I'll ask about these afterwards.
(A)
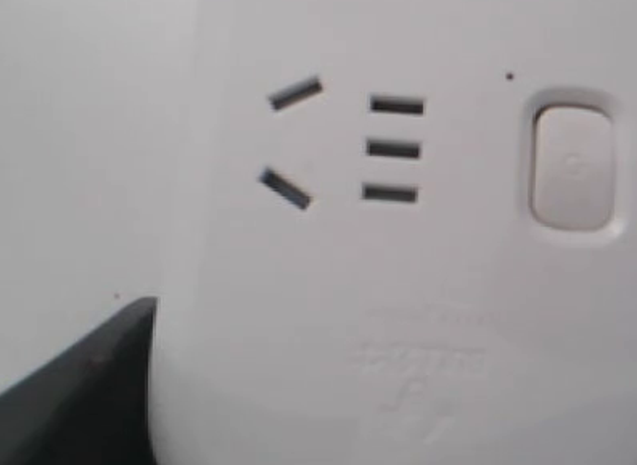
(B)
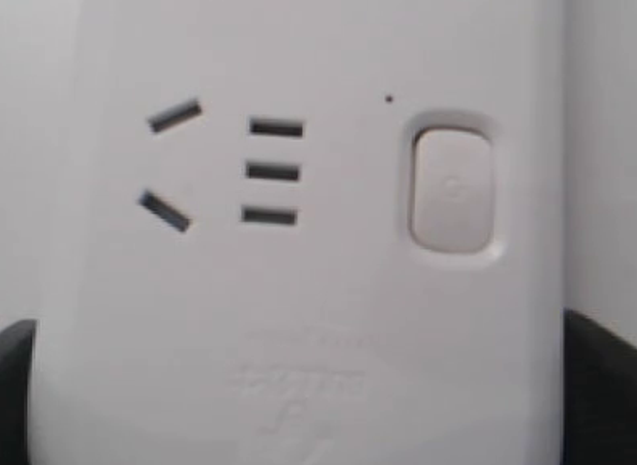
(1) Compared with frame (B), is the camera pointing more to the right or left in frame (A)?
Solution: left
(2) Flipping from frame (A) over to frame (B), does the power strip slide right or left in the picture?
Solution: left
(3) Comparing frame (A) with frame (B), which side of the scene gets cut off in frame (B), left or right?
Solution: left
